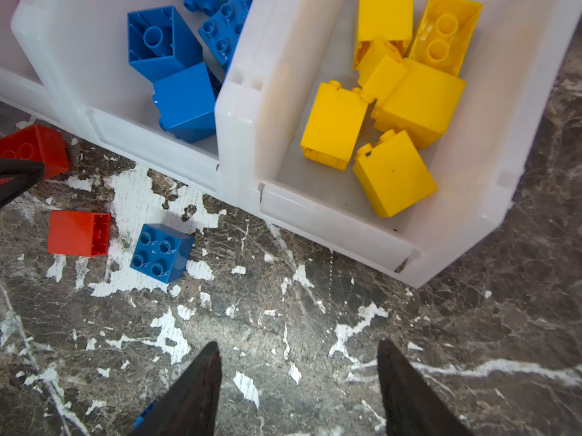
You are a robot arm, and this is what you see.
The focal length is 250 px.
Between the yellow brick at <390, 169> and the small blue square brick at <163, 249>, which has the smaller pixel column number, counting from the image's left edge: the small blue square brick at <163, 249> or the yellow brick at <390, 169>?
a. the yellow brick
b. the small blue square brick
b. the small blue square brick

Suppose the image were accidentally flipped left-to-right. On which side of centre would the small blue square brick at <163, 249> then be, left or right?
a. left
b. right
b. right

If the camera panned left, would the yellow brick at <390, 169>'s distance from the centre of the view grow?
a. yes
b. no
a. yes

